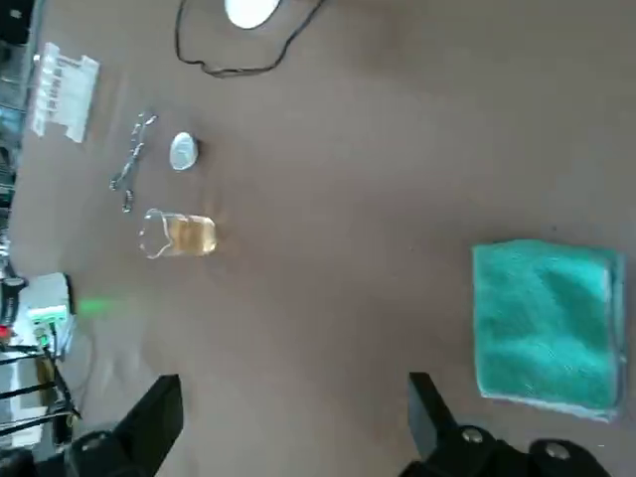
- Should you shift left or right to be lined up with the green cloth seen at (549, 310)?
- Right, no doubt.
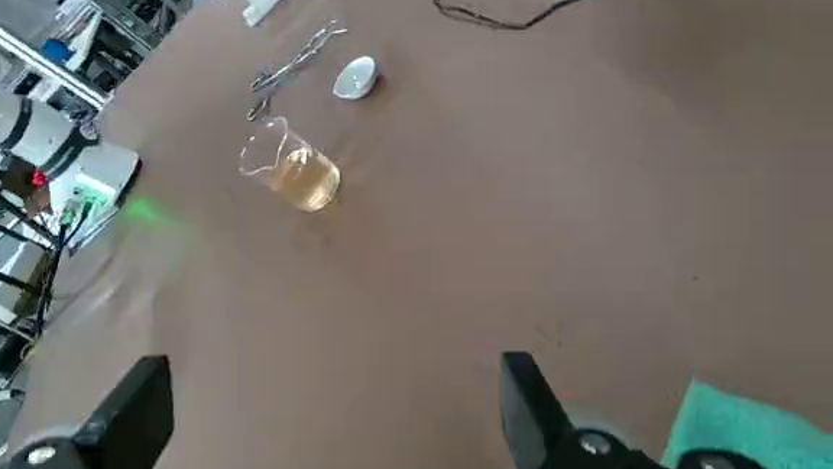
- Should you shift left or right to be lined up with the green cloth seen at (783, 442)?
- Right, no doubt.
